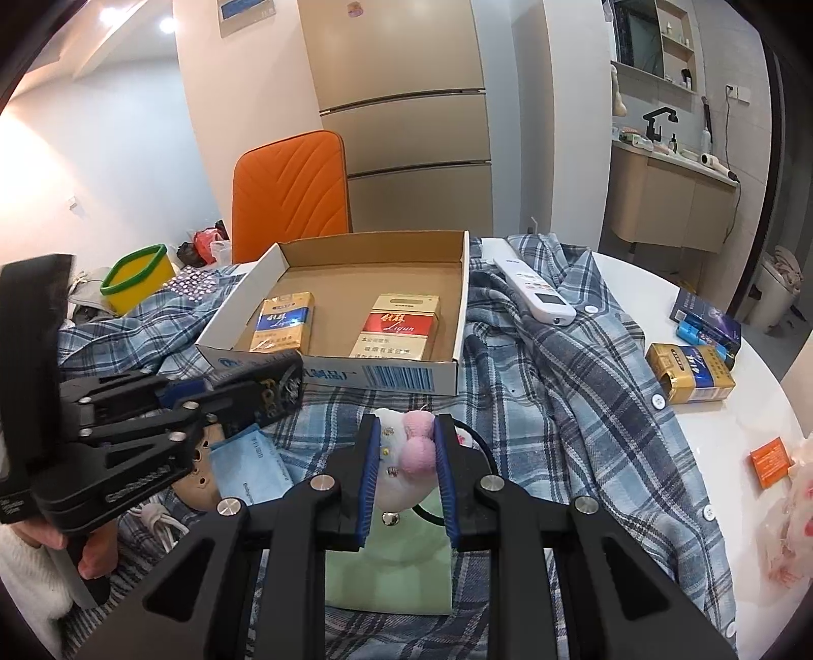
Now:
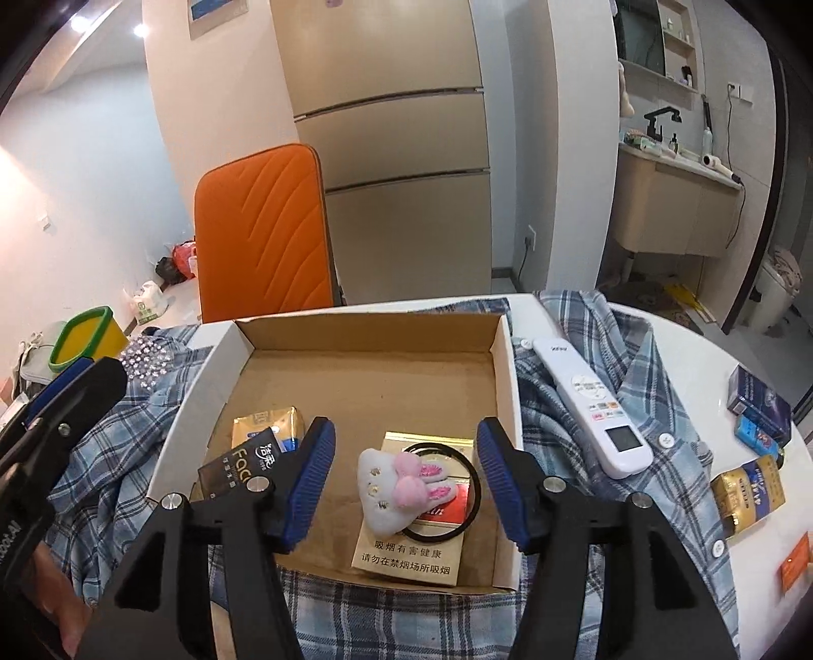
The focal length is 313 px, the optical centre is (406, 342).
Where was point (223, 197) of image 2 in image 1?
[261, 172]
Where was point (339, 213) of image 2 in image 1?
[358, 196]
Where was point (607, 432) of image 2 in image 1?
[537, 294]
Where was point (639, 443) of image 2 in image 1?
[564, 303]
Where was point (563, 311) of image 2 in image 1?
[522, 244]
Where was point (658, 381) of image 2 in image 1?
[592, 282]
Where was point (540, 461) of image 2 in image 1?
[488, 317]
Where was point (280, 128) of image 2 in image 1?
[304, 123]
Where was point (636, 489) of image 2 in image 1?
[560, 327]
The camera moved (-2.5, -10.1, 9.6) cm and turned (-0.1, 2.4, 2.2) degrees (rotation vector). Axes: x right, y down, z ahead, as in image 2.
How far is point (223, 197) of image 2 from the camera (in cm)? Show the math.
Match in image 1: (261, 172)
Lens distortion: too large to triangulate
Estimated depth ~ 45.8 cm
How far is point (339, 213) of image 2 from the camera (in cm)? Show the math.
Match in image 1: (358, 196)
Lens distortion: too large to triangulate
Estimated depth ~ 86.9 cm
